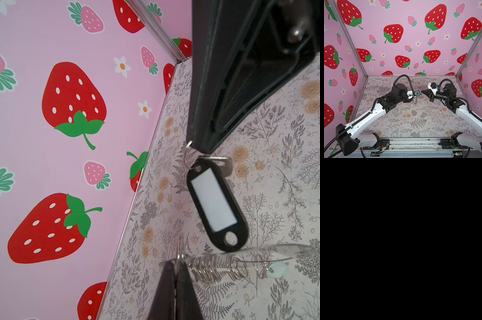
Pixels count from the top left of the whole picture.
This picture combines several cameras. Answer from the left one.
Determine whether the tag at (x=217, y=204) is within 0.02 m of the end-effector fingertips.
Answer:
no
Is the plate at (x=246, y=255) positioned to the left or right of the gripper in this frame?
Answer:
right
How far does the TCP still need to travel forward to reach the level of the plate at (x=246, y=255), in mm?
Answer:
168 mm
